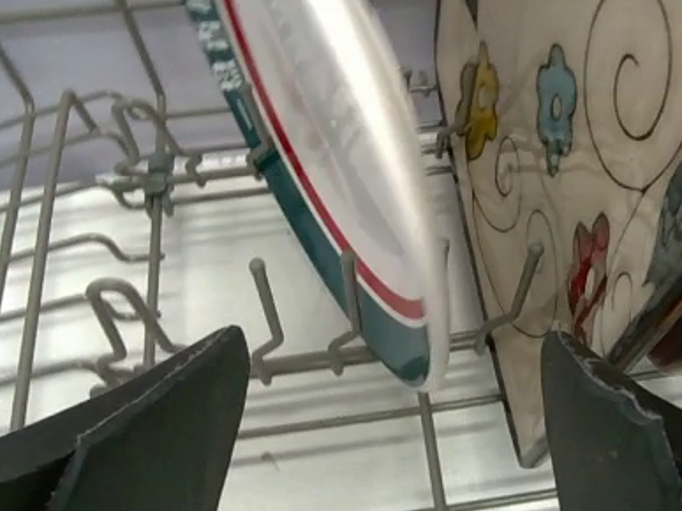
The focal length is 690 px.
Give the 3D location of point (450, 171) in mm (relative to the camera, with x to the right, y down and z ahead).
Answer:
(54, -41, 340)

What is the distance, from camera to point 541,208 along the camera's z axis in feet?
0.733

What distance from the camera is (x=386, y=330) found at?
0.218m

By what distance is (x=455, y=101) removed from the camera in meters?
0.319

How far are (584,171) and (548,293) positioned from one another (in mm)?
45

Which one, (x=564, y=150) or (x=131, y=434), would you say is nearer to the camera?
(x=131, y=434)

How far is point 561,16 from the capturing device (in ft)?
0.653

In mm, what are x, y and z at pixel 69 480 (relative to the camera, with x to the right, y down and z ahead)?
(-29, 25, 78)

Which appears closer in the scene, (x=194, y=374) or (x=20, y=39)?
(x=194, y=374)

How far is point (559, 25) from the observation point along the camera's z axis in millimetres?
201

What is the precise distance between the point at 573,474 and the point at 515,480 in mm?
159

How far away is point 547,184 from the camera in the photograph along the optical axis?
219 mm

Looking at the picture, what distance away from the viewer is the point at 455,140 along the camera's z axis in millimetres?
321

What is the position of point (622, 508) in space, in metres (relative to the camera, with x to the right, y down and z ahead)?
(0.039, 0.035, 0.090)

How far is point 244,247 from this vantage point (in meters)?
0.356

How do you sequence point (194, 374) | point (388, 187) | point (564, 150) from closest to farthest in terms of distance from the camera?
point (194, 374)
point (388, 187)
point (564, 150)

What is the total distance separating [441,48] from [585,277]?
182 millimetres

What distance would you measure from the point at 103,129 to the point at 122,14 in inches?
2.54

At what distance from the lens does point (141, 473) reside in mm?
97

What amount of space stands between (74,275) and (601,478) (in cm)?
29.7

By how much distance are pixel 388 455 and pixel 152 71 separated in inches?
8.48

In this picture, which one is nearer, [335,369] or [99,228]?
[335,369]

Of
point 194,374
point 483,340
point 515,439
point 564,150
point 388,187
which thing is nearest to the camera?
point 194,374
